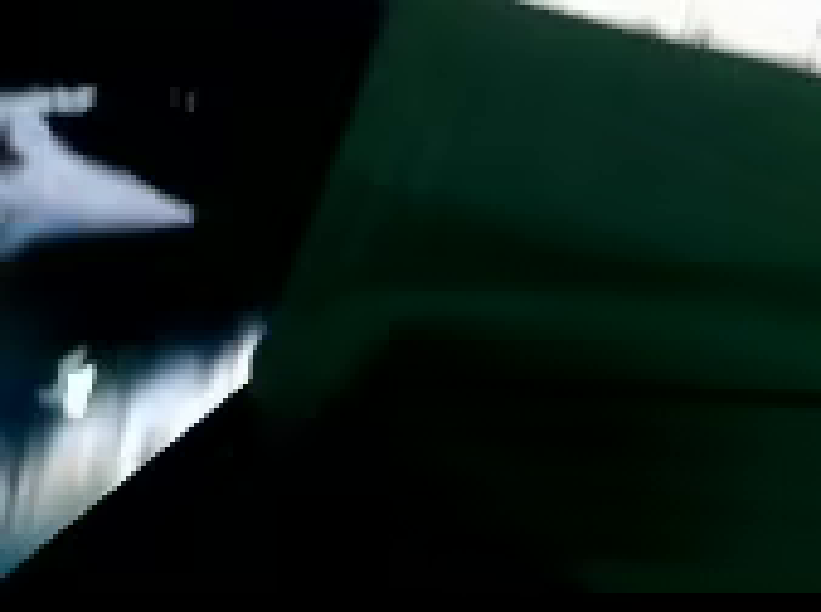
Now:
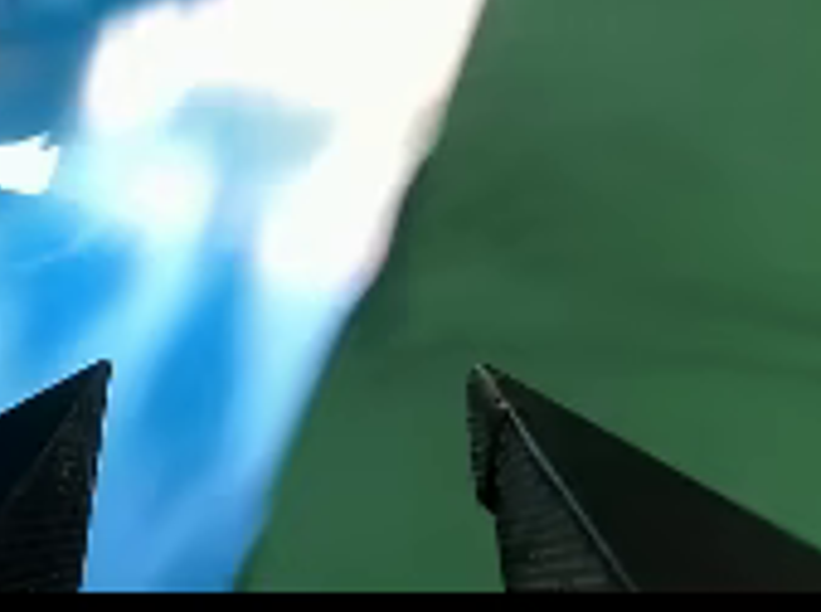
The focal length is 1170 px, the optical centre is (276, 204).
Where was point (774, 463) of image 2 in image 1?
out of view
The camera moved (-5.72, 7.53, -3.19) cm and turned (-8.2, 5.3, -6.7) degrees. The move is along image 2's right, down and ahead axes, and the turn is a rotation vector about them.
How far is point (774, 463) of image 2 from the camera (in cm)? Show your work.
Match in image 1: out of view, so can't triangulate
Depth by eye ≈ 34.9 cm
